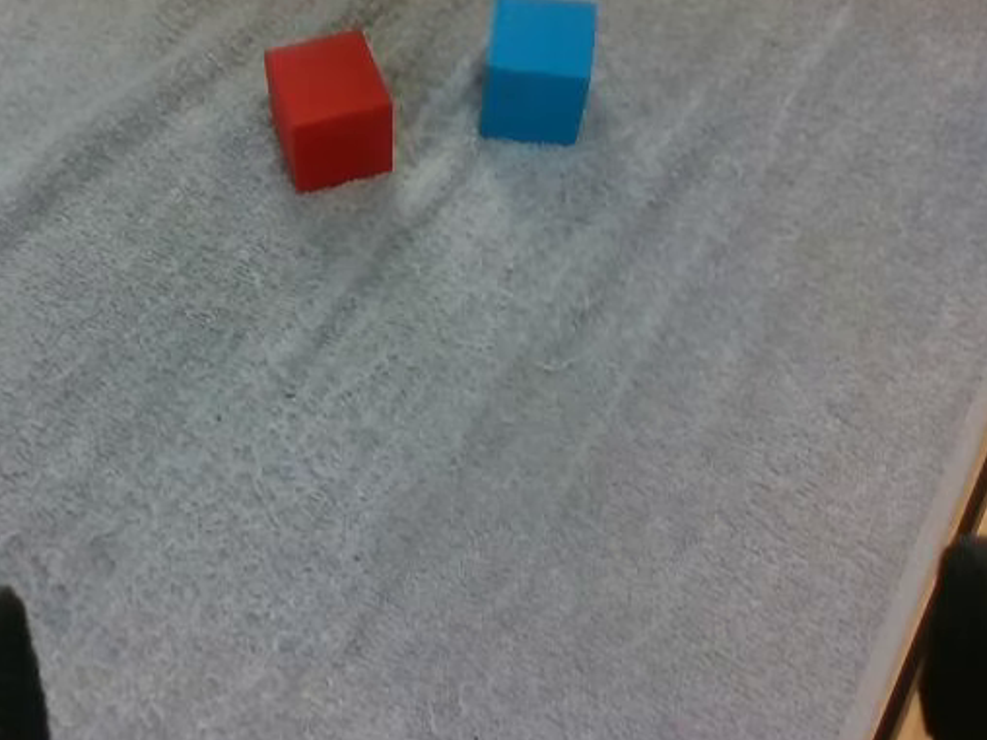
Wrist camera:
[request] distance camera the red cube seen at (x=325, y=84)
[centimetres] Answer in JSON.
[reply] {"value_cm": 43.0}
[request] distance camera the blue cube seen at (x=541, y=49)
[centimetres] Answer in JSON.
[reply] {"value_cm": 43.7}
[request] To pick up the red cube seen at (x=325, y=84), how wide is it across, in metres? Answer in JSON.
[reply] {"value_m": 0.043}
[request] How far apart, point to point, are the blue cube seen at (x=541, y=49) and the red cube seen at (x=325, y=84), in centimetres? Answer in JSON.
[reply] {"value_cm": 8.1}
